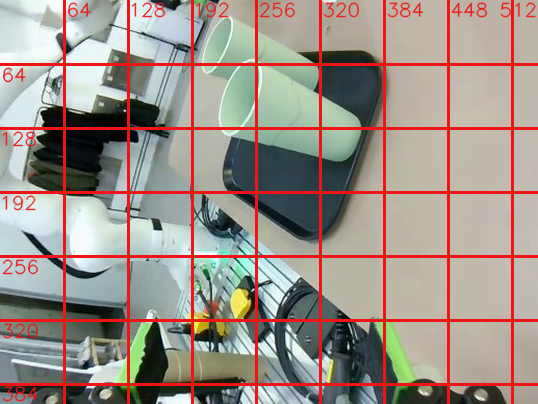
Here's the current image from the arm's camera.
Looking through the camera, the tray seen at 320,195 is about 0.48 m away.
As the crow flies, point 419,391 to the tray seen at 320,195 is 0.40 m.
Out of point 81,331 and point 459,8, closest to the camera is point 459,8.
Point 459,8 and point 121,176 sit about 3.29 m from each other.
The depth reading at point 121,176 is 3.26 m.
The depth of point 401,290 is 0.37 m.
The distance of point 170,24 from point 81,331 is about 3.18 m.
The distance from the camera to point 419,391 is 0.09 m.
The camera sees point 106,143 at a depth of 2.99 m.
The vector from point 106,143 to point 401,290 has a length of 3.08 m.
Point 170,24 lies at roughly 2.97 m from the camera.
